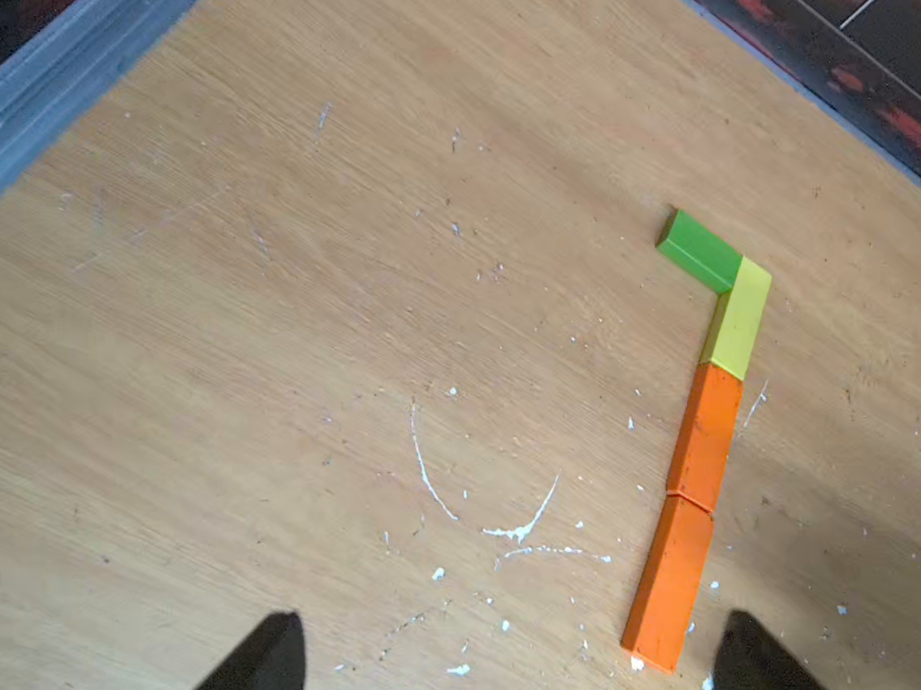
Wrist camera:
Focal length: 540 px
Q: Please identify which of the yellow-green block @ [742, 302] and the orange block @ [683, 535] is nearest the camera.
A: orange block
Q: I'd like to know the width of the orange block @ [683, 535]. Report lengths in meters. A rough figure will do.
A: 0.03
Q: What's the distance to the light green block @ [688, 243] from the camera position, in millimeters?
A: 388
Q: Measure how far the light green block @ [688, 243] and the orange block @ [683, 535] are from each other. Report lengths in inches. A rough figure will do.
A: 7
